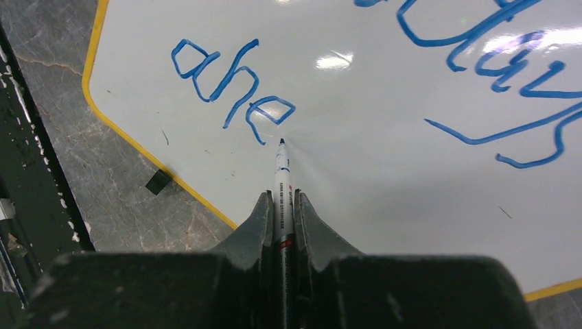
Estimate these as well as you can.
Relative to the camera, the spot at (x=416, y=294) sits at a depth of 31mm.
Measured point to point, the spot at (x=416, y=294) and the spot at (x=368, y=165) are 164mm apart.
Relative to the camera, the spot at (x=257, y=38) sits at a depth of 172mm.
